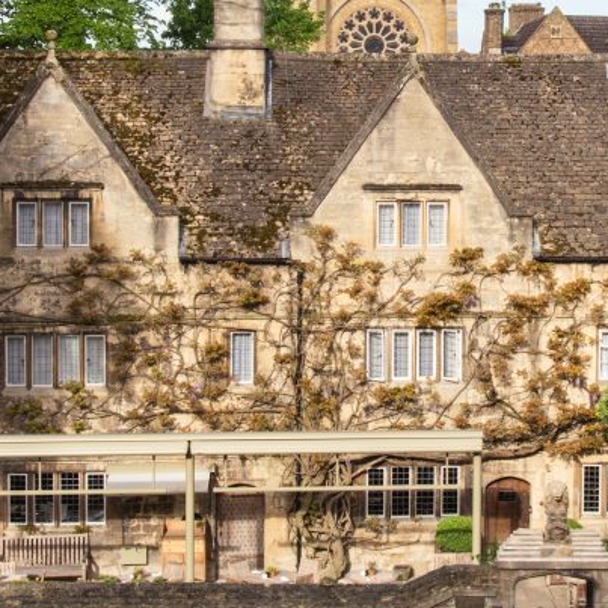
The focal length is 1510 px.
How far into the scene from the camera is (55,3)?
42.1m

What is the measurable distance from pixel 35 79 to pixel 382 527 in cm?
1262

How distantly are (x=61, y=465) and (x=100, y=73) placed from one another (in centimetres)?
963

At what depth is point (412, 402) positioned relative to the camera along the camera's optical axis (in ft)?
111

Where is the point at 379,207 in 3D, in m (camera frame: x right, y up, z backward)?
(1.70, 2.17, -33.98)

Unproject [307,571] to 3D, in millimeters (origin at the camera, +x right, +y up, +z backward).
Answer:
(76, -5794, -33434)

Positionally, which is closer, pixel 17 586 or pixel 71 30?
pixel 17 586

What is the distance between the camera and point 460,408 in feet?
111

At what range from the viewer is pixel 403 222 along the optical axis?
111 ft

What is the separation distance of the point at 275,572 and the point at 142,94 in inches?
463

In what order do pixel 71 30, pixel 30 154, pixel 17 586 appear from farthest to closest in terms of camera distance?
pixel 71 30 → pixel 30 154 → pixel 17 586

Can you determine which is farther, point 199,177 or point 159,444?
point 199,177

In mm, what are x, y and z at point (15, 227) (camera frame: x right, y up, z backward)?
(-6377, 1713, -33824)

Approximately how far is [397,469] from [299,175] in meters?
7.12

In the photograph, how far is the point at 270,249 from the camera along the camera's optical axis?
3385 centimetres

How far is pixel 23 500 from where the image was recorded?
33871 millimetres

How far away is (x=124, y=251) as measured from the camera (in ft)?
111

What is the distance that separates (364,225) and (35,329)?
25.0ft

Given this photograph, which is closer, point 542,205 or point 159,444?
point 159,444

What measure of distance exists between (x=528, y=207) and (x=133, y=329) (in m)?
9.37

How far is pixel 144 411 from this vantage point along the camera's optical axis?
111 feet

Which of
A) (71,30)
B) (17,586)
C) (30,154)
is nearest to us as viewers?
(17,586)

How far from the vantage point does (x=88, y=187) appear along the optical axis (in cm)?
3372
